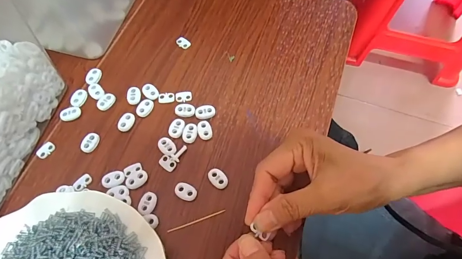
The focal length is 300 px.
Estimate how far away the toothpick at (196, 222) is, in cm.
29.0
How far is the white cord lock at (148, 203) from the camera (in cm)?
29.7
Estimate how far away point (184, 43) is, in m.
0.39
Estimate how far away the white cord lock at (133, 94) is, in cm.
34.9
